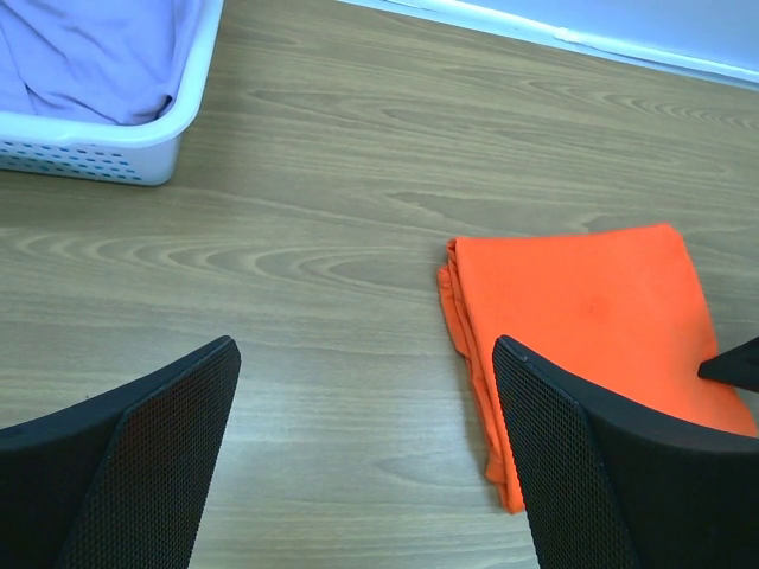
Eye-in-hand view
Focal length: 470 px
### How much approach distance remains between the fingertips and the orange cloth at x=610, y=305?
A) 92 millimeters
B) 149 millimeters
C) 388 millimeters
D) 240 millimeters
B)

### How much approach distance remains between the fingertips and the white basket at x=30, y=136?
A) 286 millimeters
B) 141 millimeters
B)

### How much approach distance remains between the fingertips and the lilac cloth at x=80, y=59?
A) 250 millimeters
B) 152 millimeters
C) 92 millimeters
A)

### Is the white basket leftwards compared to the claw?
A) Yes
B) No
A)

